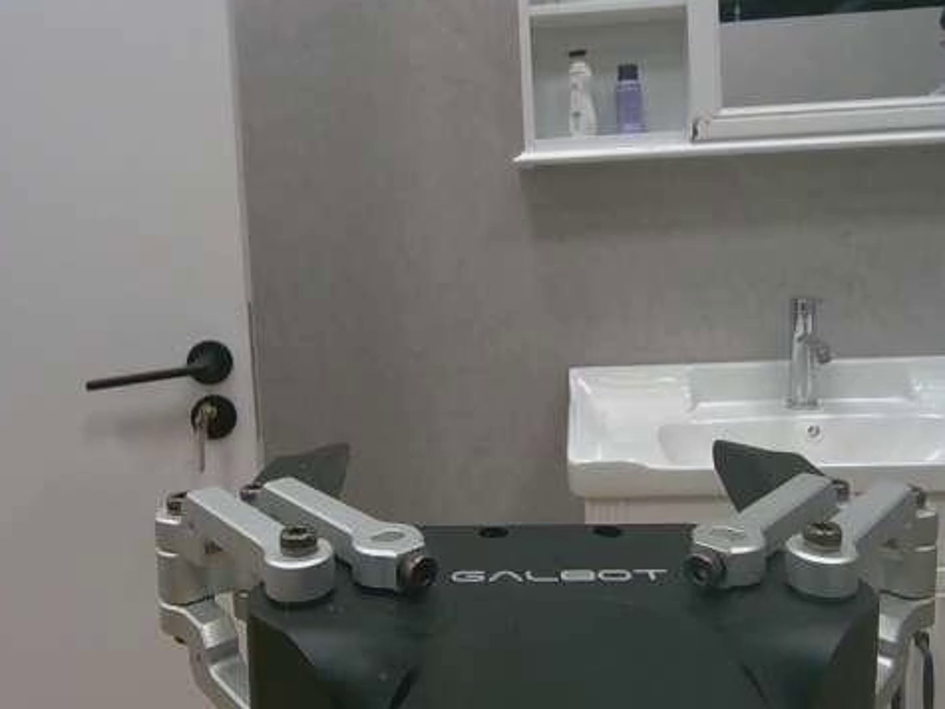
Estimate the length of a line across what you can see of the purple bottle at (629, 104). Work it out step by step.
Physical size ≈ 5.8 cm
Edges: (625, 64), (632, 131)
Apparent size = √((632 - 625)² + (131 - 64)²) = 67 px
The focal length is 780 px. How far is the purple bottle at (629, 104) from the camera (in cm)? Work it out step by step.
Distance = focal length · physical size / apparent size = 780 · 5.8 / 67 = 67.5 cm
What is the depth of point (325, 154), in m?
0.748
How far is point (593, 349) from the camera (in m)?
0.741
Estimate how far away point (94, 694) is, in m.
0.545
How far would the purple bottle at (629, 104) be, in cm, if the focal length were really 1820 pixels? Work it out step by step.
Distance = focal length · physical size / apparent size = 1820 · 5.8 / 67 = 157.6 cm
